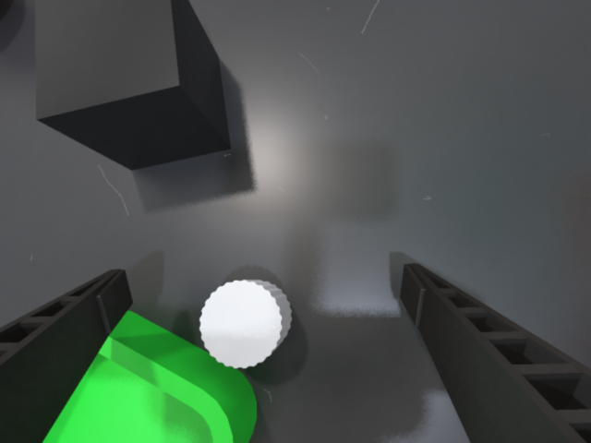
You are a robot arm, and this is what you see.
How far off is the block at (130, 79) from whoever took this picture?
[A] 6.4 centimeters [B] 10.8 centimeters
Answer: B
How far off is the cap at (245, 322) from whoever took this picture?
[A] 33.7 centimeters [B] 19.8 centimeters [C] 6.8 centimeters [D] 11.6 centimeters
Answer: D
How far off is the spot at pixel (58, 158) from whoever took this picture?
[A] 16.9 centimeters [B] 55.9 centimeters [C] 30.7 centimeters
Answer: A
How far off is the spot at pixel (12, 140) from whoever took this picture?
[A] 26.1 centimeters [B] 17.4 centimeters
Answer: B
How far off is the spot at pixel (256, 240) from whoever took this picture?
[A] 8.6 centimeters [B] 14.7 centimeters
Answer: B
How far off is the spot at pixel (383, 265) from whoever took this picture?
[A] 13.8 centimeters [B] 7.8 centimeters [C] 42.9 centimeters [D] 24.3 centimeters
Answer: A
